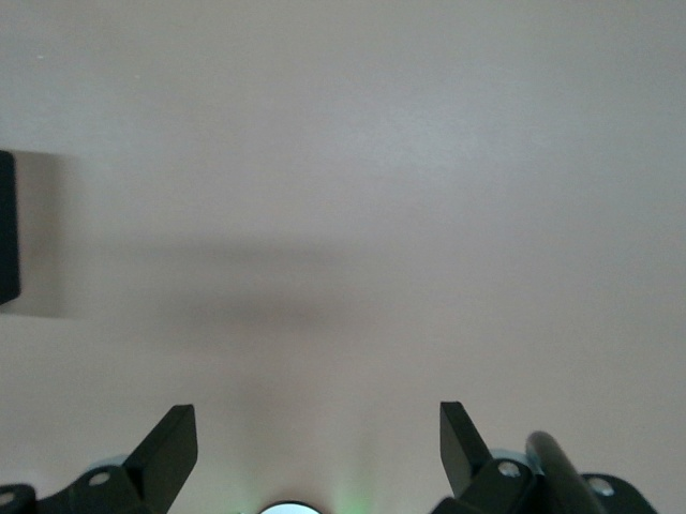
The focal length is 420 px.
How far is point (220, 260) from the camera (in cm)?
61.7
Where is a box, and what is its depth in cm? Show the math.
Location: (6, 227)
Opposite edges: (10, 153), (10, 300)
Apparent size = 300 - 153 = 147 px
True size ~ 21.5 cm
Distance from the camera = focal length * true size / apparent size = 420 * 21.5 / 147 = 61.4 cm
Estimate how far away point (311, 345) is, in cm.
63.6
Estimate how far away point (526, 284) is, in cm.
61.2
